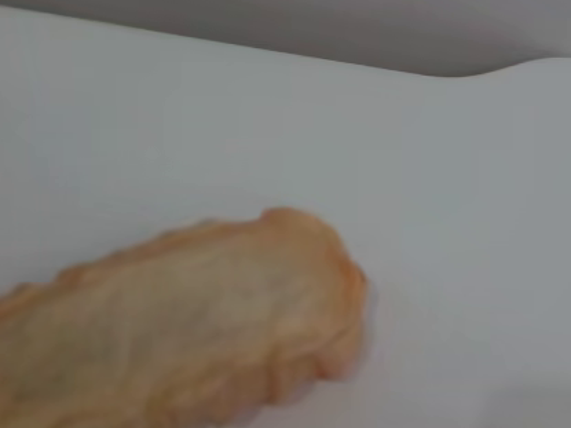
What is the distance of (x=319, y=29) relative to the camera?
37.0 centimetres

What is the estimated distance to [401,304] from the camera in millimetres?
288

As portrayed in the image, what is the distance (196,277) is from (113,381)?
0.126ft

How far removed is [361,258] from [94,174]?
10.7cm

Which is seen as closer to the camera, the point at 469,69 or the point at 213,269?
the point at 213,269

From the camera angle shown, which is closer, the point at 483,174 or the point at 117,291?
the point at 117,291

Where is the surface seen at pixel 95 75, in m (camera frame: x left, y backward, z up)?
(0.079, -0.350, 0.058)

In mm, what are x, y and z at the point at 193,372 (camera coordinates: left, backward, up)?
(25, -235, -44)

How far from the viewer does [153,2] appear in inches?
14.98

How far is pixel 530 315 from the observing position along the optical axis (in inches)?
11.22

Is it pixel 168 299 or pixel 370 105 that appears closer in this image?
pixel 168 299

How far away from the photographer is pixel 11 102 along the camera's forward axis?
341 millimetres

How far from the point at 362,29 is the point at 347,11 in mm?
12

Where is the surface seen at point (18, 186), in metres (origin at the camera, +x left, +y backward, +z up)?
(0.099, -0.318, 0.011)

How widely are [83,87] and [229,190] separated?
81 millimetres

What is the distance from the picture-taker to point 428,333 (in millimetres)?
282

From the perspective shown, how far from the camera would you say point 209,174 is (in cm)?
32.0

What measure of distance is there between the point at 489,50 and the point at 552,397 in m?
0.158

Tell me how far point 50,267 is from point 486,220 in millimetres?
158

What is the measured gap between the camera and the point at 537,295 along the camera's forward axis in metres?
0.289

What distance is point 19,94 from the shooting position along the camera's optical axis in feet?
1.127
